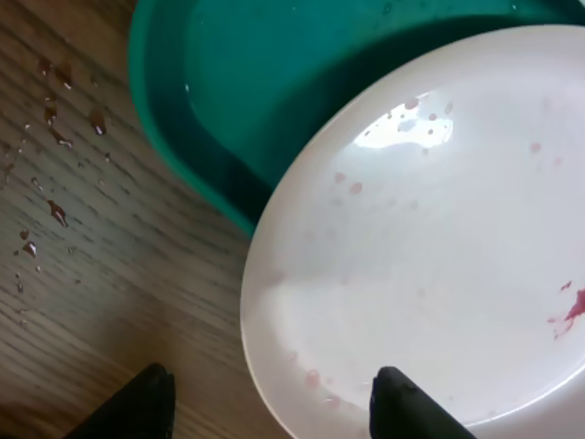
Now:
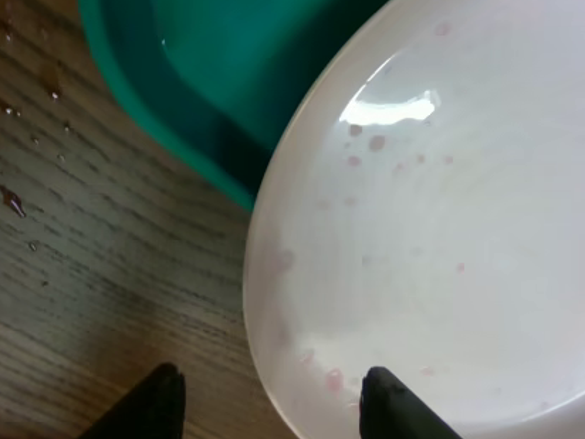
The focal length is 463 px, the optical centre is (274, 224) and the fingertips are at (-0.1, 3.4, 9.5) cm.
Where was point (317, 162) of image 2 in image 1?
[307, 200]
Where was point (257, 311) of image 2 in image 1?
[251, 317]
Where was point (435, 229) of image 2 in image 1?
[401, 260]
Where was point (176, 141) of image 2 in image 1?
[195, 177]
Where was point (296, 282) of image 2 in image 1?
[284, 294]
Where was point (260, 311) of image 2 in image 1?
[253, 316]
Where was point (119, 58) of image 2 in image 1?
[155, 111]
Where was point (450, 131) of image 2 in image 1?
[417, 182]
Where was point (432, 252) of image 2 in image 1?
[397, 278]
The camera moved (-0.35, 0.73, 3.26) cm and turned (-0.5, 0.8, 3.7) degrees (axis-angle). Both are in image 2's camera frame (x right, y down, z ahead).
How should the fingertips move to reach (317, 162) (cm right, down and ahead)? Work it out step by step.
Match in image 1: (307, 200)
Lens distortion: small
Without the rotation = (307, 200) rotated by (0.5, -0.8, -3.7) degrees = (299, 194)
Shift in y = 194 − 162 = 32 px
Pixels from centre = 194 − 224 = -30 px
Depth = (focal length × move down − pixels from centre × move ahead) / shift = (463 × 0.73 − (-30) × 3.26) / 32 = (337.99 − (-97.8)) / 32 = 435.79 / 32 = 13.6 cm
Right of the camera = (x − centre x) × depth / focal length = (317 − 274) × 13.6 / 463 = 1.3 cm
Down from the camera = (y − centre y) × depth / focal length = (162 − 224) × 13.6 / 463 = -1.8 cm
From the fingertips = (right, down, depth) − fingertips = (1.3, -1.8, 13.6) − (-0.1, 3.4, 9.5) = (1.4, -5.2, 4.1) cm
Between the fingers? no
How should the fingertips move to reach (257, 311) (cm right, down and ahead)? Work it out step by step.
Match in image 1: (251, 317)
Lens distortion: small
Without the rotation = (251, 317) rotated by (0.5, -0.8, -3.7) degrees = (250, 314)
Shift in x = 250 − 257 = -7 px, too small to triangulate
Depth by eye ≈ 12.9 cm
Right of the camera = (x − centre x) × depth / focal length = (257 − 274) × 12.9 / 463 = -0.5 cm
Down from the camera = (y − centre y) × depth / focal length = (311 − 224) × 12.9 / 463 = 2.4 cm
From the fingertips = (right, down, depth) − fingertips = (-0.5, 2.4, 12.9) − (-0.1, 3.4, 9.5) = (-0.4, -1.0, 3.4) cm
Between the fingers? no
